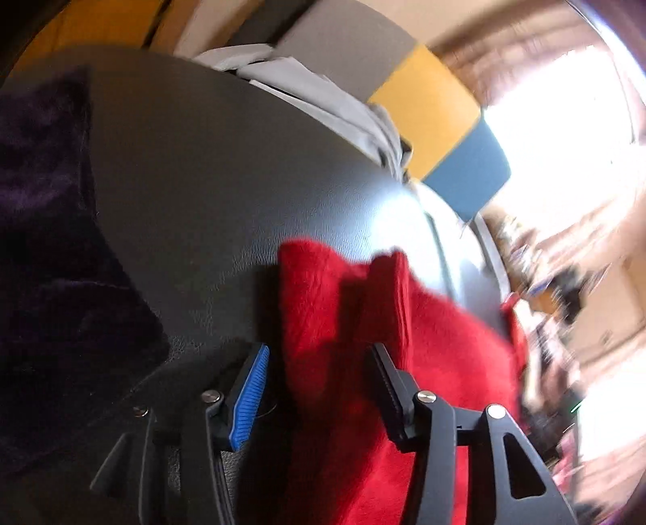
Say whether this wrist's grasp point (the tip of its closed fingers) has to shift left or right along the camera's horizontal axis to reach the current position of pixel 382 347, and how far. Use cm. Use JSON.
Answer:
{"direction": "right", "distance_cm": 3.0}

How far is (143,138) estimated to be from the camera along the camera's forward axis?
0.14 metres

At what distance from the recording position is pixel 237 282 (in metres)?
0.14

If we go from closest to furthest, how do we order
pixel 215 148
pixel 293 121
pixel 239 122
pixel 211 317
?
pixel 211 317 → pixel 215 148 → pixel 239 122 → pixel 293 121

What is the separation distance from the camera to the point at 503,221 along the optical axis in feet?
4.12

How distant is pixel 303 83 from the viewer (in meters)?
0.48

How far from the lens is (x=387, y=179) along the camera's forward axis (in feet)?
1.23

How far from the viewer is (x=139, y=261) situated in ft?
0.35

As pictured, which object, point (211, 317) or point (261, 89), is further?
point (261, 89)

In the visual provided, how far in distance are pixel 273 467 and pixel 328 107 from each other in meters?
0.67

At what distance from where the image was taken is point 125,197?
4.51 inches

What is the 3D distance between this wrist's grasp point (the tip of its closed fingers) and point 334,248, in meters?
0.10

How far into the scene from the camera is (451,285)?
336mm

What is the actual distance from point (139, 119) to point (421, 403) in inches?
10.75

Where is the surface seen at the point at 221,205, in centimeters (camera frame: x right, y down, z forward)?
(-6.6, -5.3, 15.8)

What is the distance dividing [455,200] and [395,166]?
19.15 inches

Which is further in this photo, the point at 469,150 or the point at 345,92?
the point at 469,150

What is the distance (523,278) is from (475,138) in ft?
2.88

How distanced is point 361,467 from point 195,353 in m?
0.09

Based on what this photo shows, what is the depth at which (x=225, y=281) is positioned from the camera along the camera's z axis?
0.448ft

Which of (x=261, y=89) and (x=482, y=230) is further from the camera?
(x=482, y=230)

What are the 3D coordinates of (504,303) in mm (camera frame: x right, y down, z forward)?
(534, 62, 563)

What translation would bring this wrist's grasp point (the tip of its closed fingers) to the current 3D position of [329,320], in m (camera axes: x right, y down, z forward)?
(0.007, -0.014, 0.003)

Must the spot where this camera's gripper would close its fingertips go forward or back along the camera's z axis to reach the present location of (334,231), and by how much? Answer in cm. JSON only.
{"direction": "forward", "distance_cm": 8.7}

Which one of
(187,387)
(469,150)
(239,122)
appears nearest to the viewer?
(187,387)

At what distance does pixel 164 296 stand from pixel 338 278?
0.10 meters

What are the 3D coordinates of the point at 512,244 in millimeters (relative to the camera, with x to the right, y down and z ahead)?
(1275, -248, 1242)
